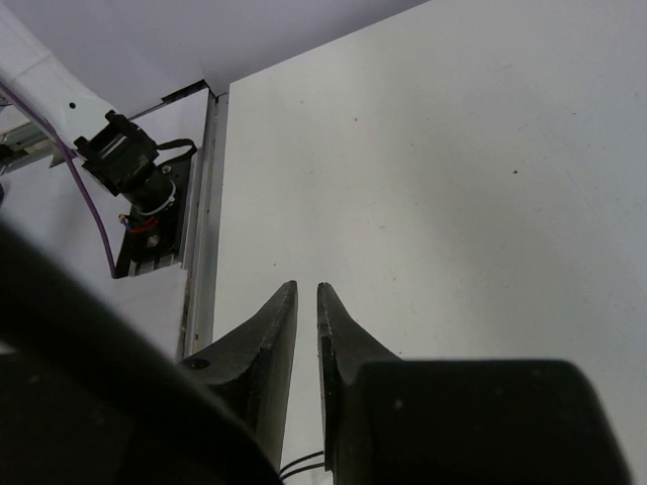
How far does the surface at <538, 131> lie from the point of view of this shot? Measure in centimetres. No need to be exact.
~43 cm

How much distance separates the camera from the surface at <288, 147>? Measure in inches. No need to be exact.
~22 in

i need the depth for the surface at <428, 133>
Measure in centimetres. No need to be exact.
~49 cm

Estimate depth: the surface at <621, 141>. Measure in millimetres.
~386 mm

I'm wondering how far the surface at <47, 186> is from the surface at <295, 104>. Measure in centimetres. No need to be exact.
~53 cm

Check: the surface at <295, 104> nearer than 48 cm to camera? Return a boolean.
False

